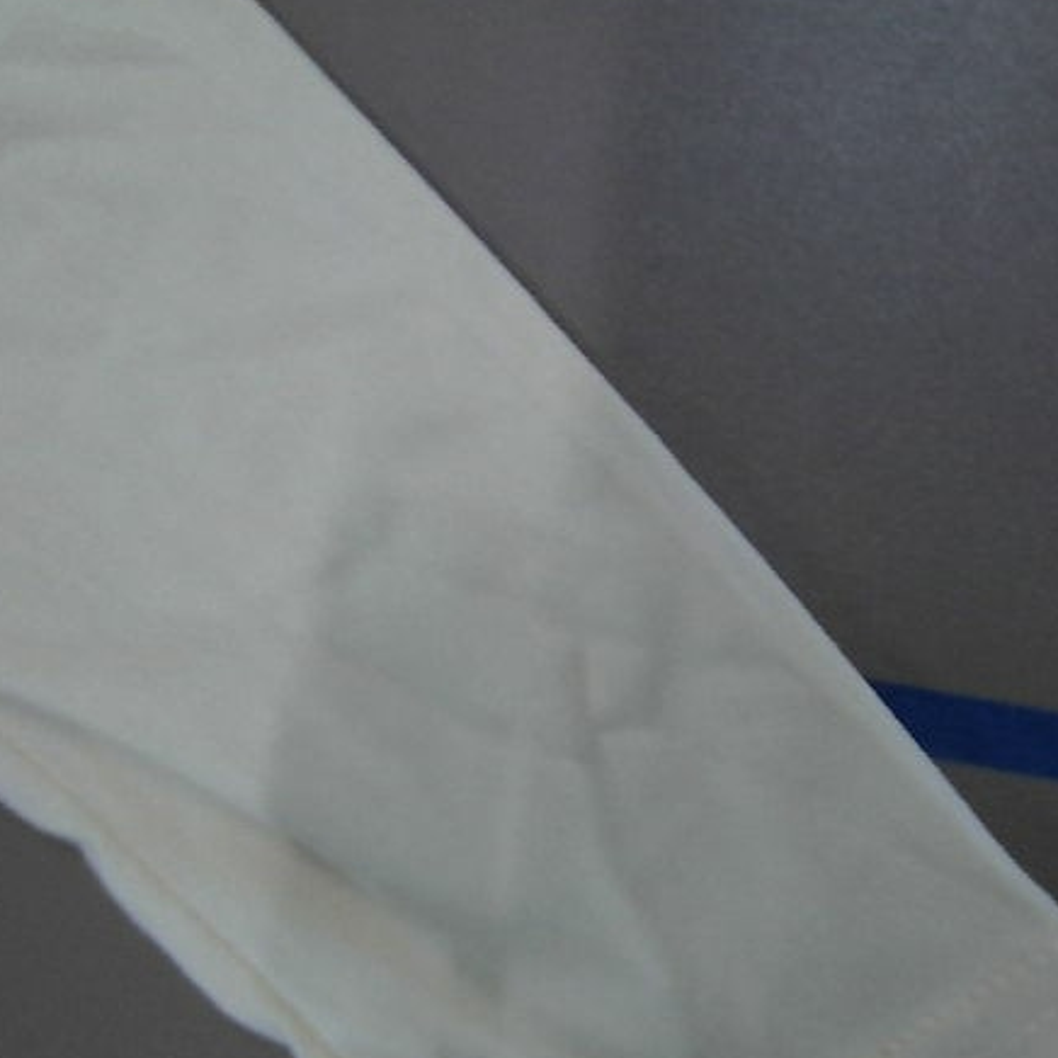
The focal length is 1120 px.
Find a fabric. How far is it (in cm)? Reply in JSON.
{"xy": [319, 600], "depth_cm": 17.3}
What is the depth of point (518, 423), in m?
0.171
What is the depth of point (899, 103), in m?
0.167
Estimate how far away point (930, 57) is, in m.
0.167
